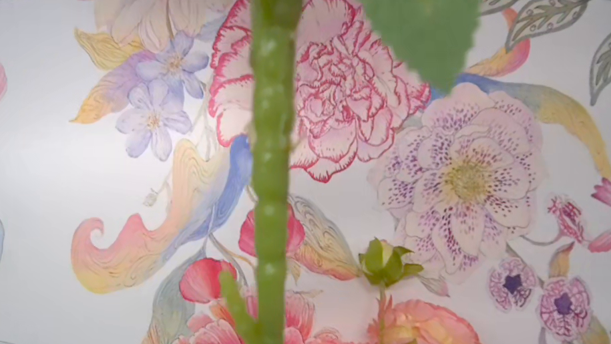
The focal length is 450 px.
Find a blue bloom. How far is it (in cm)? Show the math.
Pixel: (175, 66)
Edges: (168, 85), (185, 34)
Apparent span = √((185 - 168)² + (85 - 34)²) = 54 px
True span ≈ 3.7 cm
Distance from the camera = focal length · true span / apparent span = 450 · 3.7 / 54 = 30.8 cm
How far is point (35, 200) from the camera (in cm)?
32.2
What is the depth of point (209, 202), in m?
0.32
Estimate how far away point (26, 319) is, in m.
0.32
